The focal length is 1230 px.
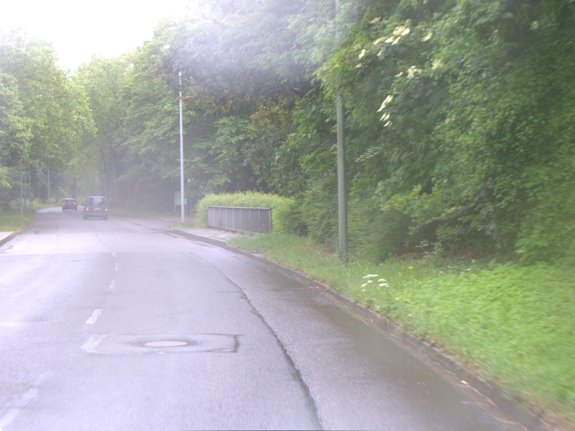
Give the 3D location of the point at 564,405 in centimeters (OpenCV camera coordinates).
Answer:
(179, 122, 797)

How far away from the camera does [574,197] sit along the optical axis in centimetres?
1639

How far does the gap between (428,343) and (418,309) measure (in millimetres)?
1612

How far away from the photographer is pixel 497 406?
930cm

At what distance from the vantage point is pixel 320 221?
31.3m

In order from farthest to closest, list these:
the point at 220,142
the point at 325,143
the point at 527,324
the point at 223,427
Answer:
the point at 220,142
the point at 325,143
the point at 527,324
the point at 223,427

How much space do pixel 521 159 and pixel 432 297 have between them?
2755 mm

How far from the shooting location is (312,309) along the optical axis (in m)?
17.3

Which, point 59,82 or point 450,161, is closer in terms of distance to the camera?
point 450,161

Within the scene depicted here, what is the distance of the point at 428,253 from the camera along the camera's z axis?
23239mm

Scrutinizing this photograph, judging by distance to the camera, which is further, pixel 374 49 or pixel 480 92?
pixel 374 49

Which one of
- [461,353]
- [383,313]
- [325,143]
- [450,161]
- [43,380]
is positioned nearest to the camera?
[43,380]

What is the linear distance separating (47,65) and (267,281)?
168 ft

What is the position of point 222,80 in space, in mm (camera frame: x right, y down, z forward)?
(-1854, -3806, 34880)

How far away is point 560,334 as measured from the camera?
36.4 ft

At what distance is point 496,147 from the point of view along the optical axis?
1685 centimetres

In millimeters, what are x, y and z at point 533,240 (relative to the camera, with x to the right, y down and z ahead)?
(3395, 342, 17066)

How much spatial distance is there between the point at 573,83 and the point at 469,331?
5.99 meters

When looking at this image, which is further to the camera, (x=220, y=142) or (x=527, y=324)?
(x=220, y=142)

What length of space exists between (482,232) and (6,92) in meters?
50.2

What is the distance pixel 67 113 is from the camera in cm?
7485

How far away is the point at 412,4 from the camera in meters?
22.7

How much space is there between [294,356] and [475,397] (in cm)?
244
